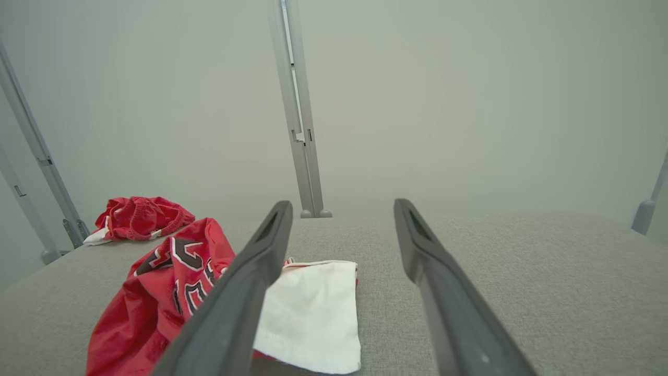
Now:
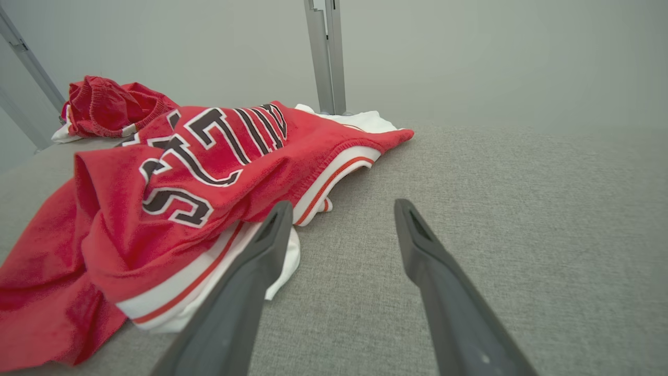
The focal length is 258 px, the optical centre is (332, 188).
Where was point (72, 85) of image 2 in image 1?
[111, 201]
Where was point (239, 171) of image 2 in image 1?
hidden
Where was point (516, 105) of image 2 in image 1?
[451, 199]
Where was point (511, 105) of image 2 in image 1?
[447, 199]
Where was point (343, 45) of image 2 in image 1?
[318, 163]
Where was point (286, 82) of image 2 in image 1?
[275, 189]
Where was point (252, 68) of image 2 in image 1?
[248, 179]
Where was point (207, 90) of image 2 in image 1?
[208, 197]
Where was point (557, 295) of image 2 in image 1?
hidden
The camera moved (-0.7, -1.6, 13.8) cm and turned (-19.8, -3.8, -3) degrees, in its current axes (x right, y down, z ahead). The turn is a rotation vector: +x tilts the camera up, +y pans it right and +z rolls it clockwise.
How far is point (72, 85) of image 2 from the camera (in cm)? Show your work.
Same point in image 1: (111, 201)
Lens distortion: too large to triangulate
Estimated depth ≈ 38.5 cm
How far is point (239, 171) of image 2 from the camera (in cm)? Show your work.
Same point in image 1: hidden, so can't triangulate
Estimated depth ≈ 16.6 cm
